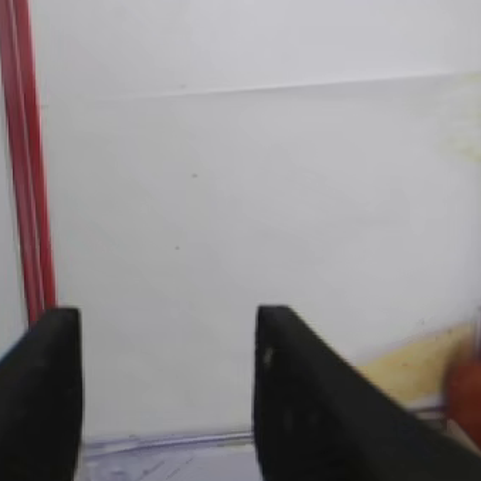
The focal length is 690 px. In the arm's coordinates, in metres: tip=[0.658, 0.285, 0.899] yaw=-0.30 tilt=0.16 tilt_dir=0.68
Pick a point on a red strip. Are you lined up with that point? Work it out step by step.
Red strip: at (23, 104)
Where the gripper would land: (133, 194)
Offset right in the image ~ -0.035 m
Offset up in the image ~ 0.031 m
Image right, in the arm's axes = (cos(yaw), sin(yaw)) = (cos(-0.30), sin(-0.30)) = (0.955, -0.296)
Image up, in the arm's axes = (-sin(yaw), cos(yaw)) = (0.296, 0.955)
Move = offset right * image right + offset up * image up = -0.035 * (0.955, -0.296) + 0.031 * (0.296, 0.955) = (-0.024, 0.040) m
Target = tip + move = (0.658, 0.285) + (-0.024, 0.040) = (0.634, 0.325) m
Length of the move = sqrt((-0.024)**2 + 0.040**2) = 0.047 m
Lined up (within 0.02 m)? 0.047 >= 0.02, so no
